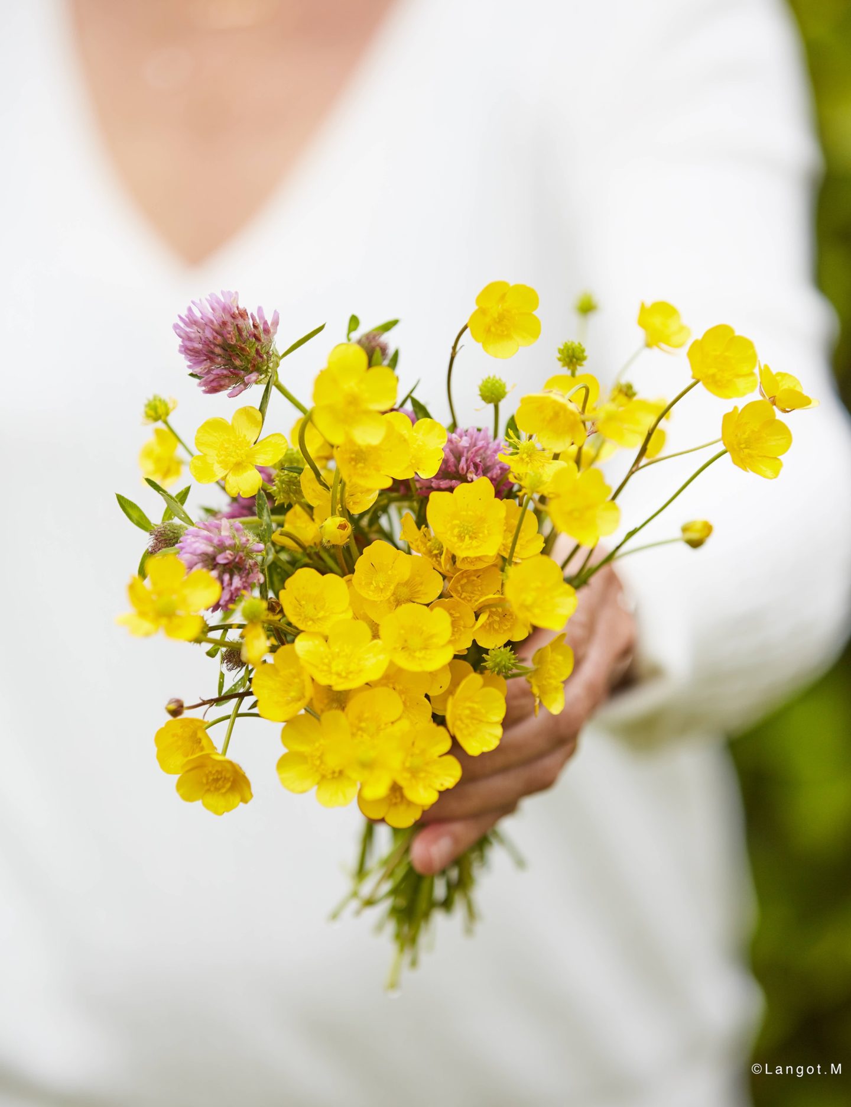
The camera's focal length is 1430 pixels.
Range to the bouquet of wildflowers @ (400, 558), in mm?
397 mm
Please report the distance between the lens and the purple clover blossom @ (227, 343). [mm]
390 mm
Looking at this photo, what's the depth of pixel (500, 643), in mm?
409 mm
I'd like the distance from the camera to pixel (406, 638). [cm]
38.5 cm
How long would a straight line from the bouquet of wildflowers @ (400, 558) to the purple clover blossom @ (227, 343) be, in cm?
7.6 cm
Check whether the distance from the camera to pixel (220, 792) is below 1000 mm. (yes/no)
yes
